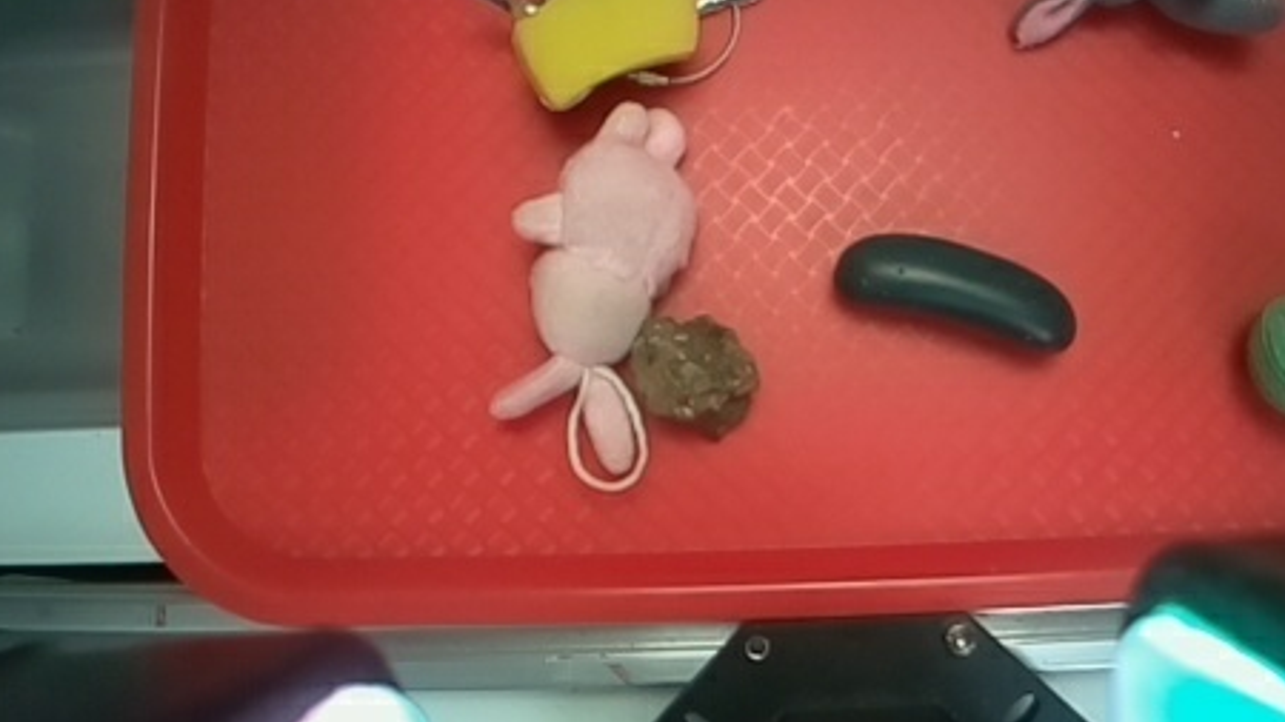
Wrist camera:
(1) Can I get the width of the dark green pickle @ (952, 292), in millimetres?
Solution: 24 millimetres
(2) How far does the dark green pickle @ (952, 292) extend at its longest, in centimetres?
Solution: 7.5 centimetres
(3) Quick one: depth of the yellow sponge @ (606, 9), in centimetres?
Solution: 27.9 centimetres
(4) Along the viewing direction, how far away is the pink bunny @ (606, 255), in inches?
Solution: 10.8 inches
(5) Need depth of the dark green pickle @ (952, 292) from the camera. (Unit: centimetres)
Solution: 28.3 centimetres
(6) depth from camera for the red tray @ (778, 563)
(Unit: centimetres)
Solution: 28.7 centimetres
